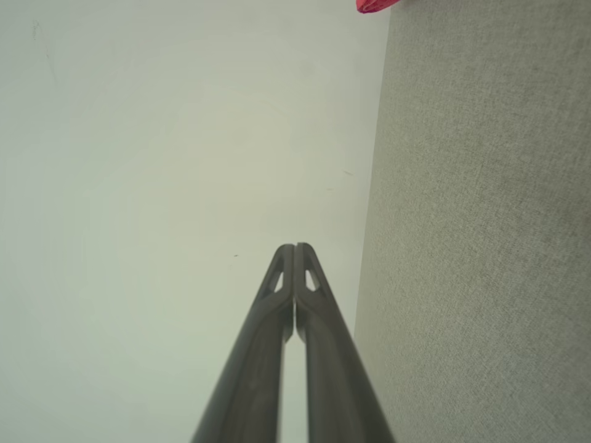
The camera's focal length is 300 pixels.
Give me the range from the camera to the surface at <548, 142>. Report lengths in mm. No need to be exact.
138 mm
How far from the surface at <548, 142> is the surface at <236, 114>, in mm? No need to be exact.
499 mm
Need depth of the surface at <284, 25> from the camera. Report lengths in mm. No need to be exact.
512 mm
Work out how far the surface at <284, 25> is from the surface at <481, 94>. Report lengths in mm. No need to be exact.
429 mm
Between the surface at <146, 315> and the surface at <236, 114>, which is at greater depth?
the surface at <146, 315>
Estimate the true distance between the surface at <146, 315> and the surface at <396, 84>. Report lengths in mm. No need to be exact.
637 mm
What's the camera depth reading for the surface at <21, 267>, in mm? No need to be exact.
588 mm
